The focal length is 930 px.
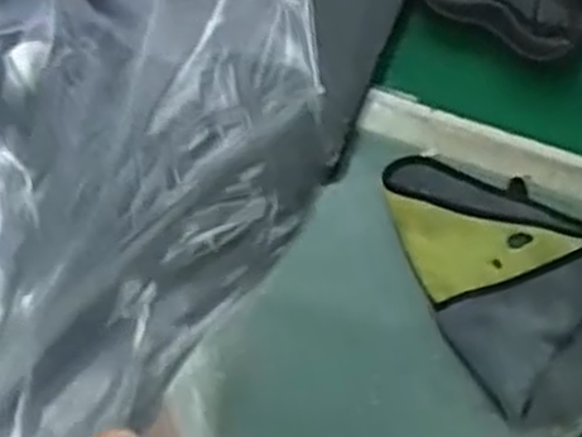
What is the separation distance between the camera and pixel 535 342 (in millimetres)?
678

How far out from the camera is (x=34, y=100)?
43.7 centimetres

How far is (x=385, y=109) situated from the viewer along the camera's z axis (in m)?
0.776

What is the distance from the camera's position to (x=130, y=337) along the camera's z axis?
37.5cm

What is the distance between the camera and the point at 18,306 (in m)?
0.384

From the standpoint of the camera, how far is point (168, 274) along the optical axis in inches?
15.09

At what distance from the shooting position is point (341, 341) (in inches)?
27.97

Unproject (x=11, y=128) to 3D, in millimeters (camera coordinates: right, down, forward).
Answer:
(-127, -43, 456)

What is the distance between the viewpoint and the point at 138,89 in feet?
1.400

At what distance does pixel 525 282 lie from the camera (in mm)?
688

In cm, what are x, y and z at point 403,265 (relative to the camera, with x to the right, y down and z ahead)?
(8.9, 3.6, 71.7)

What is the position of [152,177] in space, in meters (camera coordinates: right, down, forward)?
(-0.055, -0.017, 0.392)
